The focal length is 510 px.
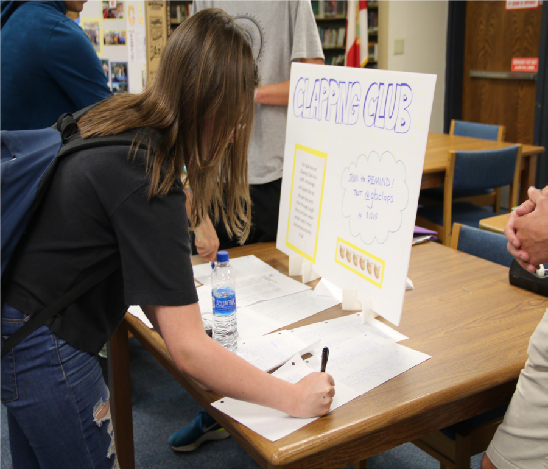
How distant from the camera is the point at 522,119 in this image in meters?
4.80

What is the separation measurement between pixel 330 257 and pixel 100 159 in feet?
2.34

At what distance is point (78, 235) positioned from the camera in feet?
2.70

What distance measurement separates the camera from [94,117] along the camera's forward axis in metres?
0.90

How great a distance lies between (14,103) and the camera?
1.64 metres

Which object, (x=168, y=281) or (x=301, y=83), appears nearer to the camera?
(x=168, y=281)

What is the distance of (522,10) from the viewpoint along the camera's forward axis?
4605 mm

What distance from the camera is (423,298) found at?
1.30 meters

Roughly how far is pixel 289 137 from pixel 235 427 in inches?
35.5

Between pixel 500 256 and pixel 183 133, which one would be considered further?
pixel 500 256

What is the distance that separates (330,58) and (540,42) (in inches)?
95.8

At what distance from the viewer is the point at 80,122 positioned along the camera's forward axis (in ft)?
2.99

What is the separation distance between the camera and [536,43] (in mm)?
4555

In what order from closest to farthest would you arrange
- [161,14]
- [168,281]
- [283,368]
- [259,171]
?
[168,281] < [283,368] < [259,171] < [161,14]

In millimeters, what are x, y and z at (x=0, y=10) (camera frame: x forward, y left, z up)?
(1677, 901, 739)

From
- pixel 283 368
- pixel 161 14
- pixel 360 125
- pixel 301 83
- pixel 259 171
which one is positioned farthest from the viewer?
pixel 161 14

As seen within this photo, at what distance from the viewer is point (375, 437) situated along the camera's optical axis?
33.8 inches

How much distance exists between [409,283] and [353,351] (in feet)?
1.22

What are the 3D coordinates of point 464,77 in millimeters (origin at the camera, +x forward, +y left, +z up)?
(5344, -2003, 1646)

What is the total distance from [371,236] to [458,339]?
29 cm

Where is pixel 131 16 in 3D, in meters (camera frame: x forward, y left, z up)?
(3.30, 0.92, 1.41)

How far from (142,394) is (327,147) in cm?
150

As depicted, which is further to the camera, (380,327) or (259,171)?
(259,171)
